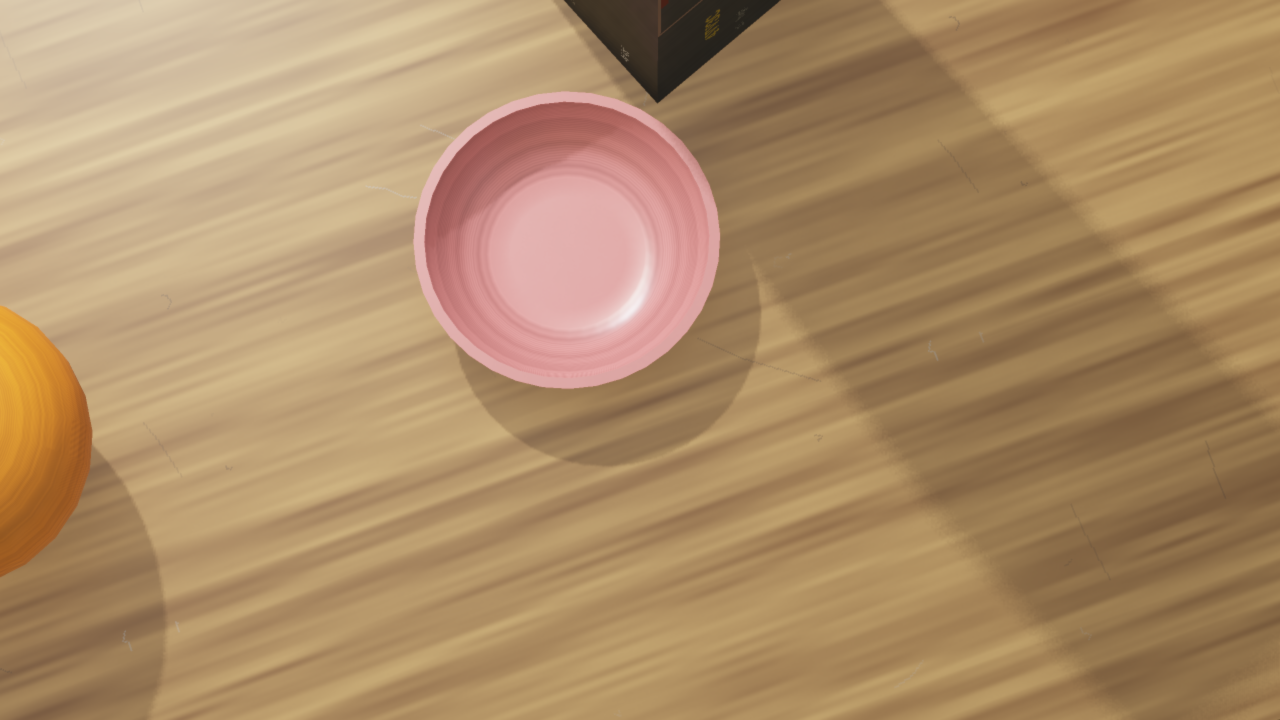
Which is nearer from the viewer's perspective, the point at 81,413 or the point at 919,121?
the point at 81,413

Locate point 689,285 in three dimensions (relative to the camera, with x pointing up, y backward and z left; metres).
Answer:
(0.021, -0.949, -0.014)

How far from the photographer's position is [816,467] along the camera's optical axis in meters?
0.95

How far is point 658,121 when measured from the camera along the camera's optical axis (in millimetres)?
953

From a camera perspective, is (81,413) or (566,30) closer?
(81,413)

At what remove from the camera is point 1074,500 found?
95.0cm

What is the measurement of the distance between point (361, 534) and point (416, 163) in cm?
10.9

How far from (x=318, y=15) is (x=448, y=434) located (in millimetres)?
130

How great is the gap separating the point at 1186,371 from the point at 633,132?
171mm

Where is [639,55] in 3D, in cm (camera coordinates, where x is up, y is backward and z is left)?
(8.5, -94.8, 0.0)

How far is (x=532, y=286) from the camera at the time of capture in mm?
959

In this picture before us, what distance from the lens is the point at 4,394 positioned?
2.912 feet

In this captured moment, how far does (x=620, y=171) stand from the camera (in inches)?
37.97

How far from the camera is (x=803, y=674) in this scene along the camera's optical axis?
940mm

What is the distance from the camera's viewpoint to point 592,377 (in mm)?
937

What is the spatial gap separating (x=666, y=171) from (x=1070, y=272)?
4.69 inches

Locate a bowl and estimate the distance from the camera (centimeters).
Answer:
[566, 240], 96.2 centimeters

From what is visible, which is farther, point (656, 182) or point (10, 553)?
point (656, 182)
